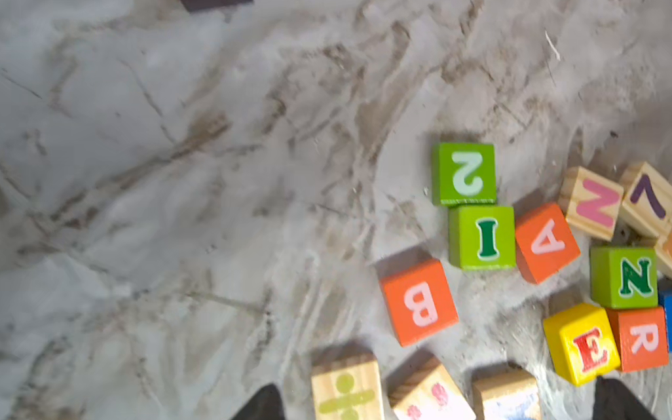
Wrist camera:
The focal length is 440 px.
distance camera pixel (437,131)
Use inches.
Roughly 9 in
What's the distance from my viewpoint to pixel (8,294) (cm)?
Roughly 22 cm
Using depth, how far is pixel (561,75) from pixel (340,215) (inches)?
Roughly 6 in
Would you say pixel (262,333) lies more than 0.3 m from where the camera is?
No
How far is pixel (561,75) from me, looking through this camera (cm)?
Roughly 23 cm
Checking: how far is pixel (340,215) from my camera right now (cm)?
Roughly 22 cm
